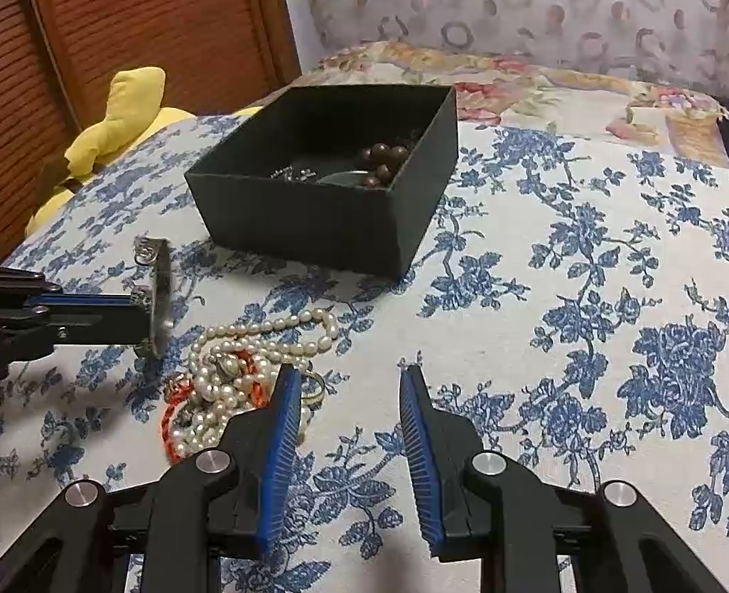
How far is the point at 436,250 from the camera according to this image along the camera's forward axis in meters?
0.237

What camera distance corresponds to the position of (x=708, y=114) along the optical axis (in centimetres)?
85.2

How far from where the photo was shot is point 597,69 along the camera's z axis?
161.9 centimetres

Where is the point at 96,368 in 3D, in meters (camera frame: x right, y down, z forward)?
(-0.151, 0.043, 0.213)

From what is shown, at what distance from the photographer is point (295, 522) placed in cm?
14.7

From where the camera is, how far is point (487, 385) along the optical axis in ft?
0.575

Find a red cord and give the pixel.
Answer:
(259, 394)

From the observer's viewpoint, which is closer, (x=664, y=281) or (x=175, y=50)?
(x=664, y=281)

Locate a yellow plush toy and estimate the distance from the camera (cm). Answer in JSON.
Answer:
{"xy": [119, 126], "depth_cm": 60.6}

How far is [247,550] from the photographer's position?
6.6cm

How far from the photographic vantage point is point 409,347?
195 millimetres

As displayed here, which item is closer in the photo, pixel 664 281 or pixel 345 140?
pixel 664 281

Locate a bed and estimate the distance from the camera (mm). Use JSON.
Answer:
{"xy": [552, 84], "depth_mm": 1079}

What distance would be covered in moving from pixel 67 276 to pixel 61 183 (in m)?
0.418

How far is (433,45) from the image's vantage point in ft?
6.188

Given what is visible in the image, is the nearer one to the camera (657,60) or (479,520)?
(479,520)

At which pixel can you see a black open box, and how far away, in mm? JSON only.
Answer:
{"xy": [332, 212], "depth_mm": 206}

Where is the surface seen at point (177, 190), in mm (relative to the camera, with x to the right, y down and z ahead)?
(-157, -88, 338)

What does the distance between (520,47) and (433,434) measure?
213.6 cm

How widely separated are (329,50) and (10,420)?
240.0 cm

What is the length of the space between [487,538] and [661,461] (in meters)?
0.118
